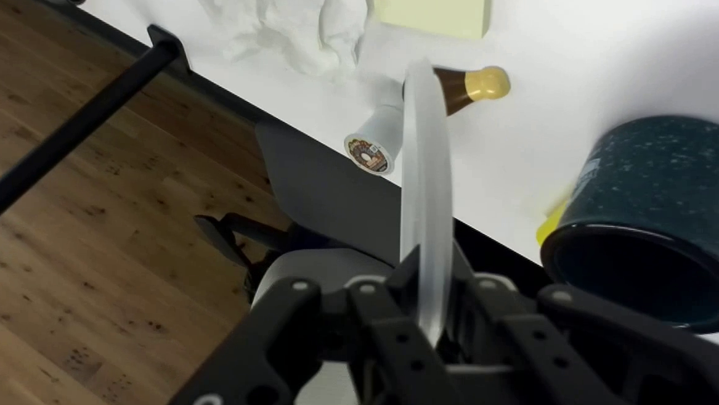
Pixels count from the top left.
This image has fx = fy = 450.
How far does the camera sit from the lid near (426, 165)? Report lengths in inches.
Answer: 5.3 in
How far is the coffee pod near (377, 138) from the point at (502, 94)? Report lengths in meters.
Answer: 0.104 m
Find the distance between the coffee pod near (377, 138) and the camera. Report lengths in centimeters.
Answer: 37.6 cm
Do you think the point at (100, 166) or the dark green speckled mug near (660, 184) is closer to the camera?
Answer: The dark green speckled mug near (660, 184)
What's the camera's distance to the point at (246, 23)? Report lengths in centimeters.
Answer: 38.0 cm
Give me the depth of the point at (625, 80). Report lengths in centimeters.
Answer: 27.6 cm
